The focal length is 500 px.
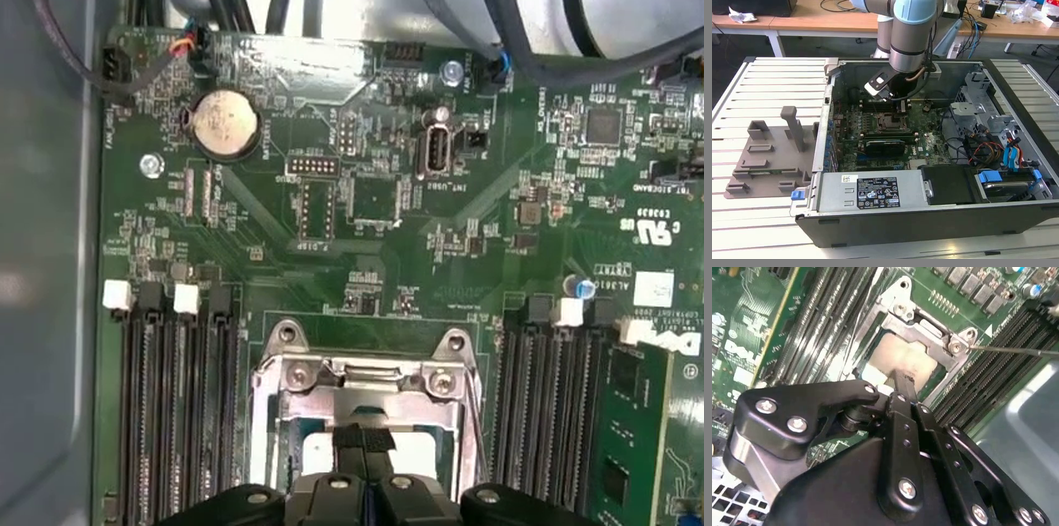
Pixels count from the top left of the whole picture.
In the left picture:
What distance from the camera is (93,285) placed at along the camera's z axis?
15.9 cm

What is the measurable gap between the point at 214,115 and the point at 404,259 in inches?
3.03

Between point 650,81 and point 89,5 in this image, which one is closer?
point 89,5

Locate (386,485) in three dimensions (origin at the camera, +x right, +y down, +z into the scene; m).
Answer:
(0.008, 0.051, 0.113)

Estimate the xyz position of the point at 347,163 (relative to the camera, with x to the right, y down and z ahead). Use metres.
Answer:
(-0.002, -0.033, 0.163)

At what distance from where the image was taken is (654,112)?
16.8 centimetres

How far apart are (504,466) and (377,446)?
55 mm

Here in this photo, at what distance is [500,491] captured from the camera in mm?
110

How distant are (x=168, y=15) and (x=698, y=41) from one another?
17.5cm

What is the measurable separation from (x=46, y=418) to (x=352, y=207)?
0.112 meters

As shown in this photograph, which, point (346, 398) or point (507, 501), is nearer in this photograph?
point (507, 501)

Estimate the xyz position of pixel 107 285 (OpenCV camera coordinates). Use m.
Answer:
(-0.072, 0.007, 0.143)

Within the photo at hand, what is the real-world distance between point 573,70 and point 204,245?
0.131m

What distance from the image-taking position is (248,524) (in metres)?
0.097

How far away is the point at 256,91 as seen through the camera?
0.160m

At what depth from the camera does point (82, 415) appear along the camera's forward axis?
159mm

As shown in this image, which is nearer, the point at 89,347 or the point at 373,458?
the point at 373,458

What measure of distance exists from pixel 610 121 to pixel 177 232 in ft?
0.491

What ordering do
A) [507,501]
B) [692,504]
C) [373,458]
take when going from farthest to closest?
[692,504] > [373,458] > [507,501]

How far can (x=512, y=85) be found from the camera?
0.165m

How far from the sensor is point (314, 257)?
165 mm

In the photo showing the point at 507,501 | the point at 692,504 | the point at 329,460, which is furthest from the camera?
the point at 692,504

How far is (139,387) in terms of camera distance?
161 mm
